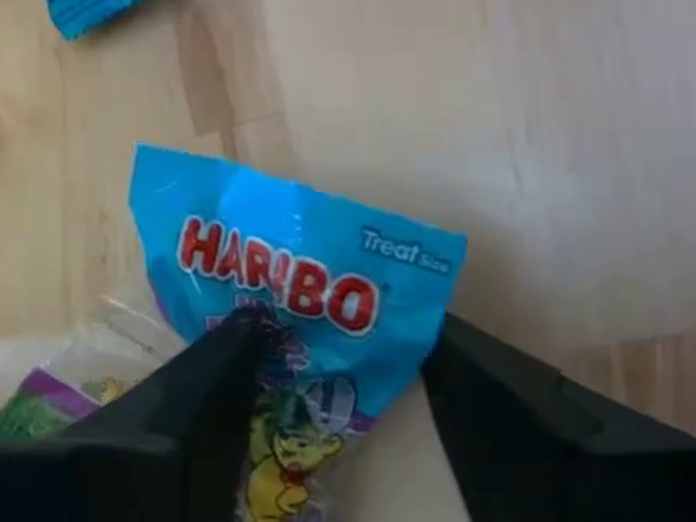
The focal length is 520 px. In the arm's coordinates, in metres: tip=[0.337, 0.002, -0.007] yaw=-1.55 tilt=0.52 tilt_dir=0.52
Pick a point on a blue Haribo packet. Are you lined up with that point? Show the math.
Blue Haribo packet: at (298, 275)
Going straight down, the gripper lands at: (342, 330)
Gap right in the picture ≈ -0.004 m
Gap up in the picture ≈ 0.011 m
Picture right, in the arm's axes = (cos(yaw), sin(yaw)) = (cos(-1.55), sin(-1.55)) = (0.021, -1.000)
Picture up, in the arm's axes = (-sin(yaw), cos(yaw)) = (1.000, 0.021)
Move = gap right · picture right + gap up · picture up = -0.004 · (0.021, -1.000) + 0.011 · (1.000, 0.021) = (0.011, 0.004) m
New position = tip + move = (0.337, 0.002) + (0.011, 0.004) = (0.348, 0.006) m
Distance to move = √(0.011² + 0.004²) = 0.012 m
Lined up (within 0.02 m)? 0.012 < 0.02, so yes
